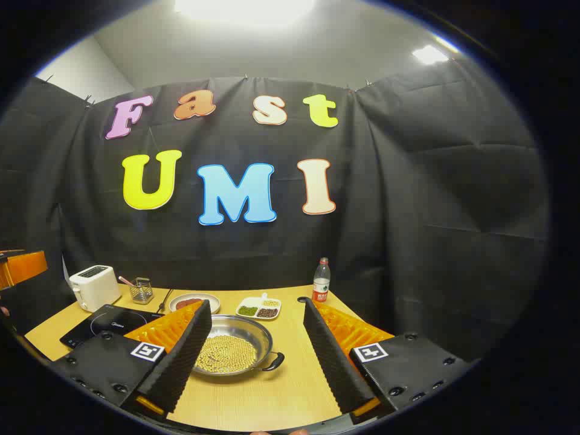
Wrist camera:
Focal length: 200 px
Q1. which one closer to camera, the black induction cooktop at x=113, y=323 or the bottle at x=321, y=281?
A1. the black induction cooktop

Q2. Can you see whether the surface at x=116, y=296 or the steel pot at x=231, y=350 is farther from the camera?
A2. the surface at x=116, y=296

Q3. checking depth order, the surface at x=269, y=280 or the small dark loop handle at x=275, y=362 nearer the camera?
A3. the small dark loop handle at x=275, y=362

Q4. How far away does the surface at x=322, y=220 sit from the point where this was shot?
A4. 92.4 cm

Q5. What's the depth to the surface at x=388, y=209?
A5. 89.6 cm

